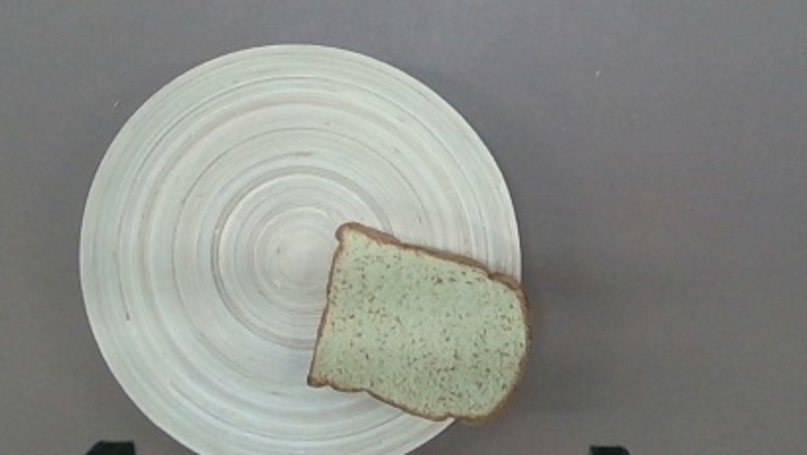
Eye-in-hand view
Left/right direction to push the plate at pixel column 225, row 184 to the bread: right.
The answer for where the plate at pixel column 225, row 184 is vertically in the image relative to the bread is up.
